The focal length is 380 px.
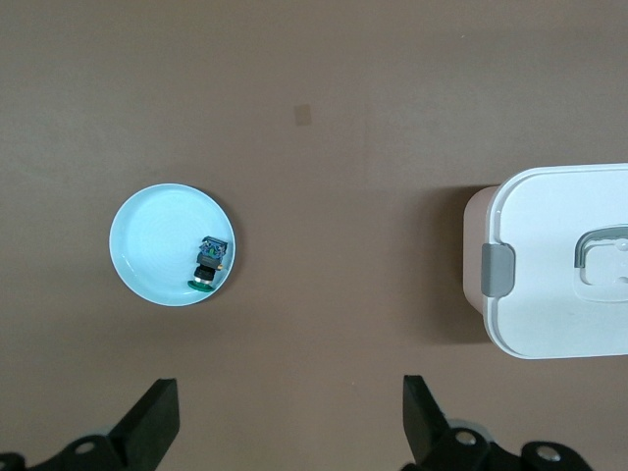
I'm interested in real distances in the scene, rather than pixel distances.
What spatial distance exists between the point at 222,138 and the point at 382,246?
0.291m

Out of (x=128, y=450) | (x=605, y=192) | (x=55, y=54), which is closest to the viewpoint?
(x=128, y=450)

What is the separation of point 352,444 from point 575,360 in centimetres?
39.7

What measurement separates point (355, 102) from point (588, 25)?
0.362 meters

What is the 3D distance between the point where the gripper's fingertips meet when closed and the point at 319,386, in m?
0.488

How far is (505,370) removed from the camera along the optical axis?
0.626 metres

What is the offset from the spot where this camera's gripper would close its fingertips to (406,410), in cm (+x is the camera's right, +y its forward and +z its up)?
(4.4, -2.0, -0.3)

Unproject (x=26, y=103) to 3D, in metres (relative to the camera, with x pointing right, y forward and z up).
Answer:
(-0.422, 0.546, 0.197)

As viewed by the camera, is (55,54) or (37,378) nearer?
(55,54)

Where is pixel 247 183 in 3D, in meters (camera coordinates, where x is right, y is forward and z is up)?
(-0.105, 0.572, 0.084)

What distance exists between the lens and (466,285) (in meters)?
0.568

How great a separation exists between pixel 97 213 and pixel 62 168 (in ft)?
0.269

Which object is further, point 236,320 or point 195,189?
point 236,320

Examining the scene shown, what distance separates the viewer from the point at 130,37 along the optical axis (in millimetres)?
538

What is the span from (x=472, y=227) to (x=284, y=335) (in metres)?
0.326

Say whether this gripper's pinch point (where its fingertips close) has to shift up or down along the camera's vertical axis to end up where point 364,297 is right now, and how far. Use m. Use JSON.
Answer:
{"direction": "down", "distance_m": 0.030}

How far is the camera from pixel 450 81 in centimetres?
56.2

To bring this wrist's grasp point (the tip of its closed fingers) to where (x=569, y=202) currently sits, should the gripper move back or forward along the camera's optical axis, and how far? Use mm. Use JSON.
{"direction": "forward", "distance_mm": 268}

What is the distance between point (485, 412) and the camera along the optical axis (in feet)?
2.084

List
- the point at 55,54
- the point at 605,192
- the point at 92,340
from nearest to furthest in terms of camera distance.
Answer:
the point at 605,192 → the point at 55,54 → the point at 92,340

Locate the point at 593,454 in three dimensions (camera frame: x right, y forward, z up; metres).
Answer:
(0.474, 0.650, -0.370)

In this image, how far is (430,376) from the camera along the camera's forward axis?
0.623m

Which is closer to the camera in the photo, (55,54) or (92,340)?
(55,54)

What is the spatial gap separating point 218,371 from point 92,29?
1.771 feet

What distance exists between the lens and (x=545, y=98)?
0.570m

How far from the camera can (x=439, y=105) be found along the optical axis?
1.855ft

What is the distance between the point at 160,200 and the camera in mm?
568
